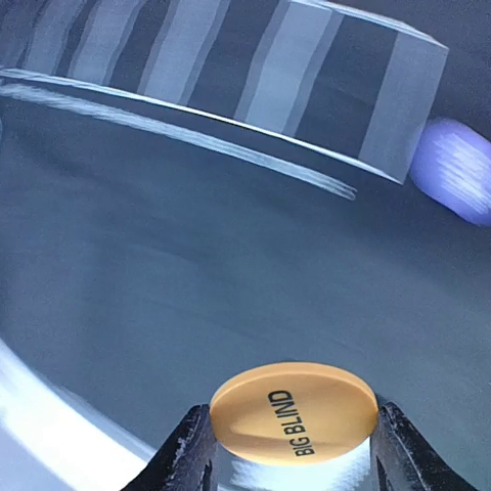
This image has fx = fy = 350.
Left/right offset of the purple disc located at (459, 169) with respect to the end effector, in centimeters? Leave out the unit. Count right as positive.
9.4
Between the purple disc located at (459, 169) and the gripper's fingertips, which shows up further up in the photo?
the purple disc located at (459, 169)
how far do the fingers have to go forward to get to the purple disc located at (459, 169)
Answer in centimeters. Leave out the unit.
11.5
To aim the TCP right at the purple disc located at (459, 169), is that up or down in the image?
up
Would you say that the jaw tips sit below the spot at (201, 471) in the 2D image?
no
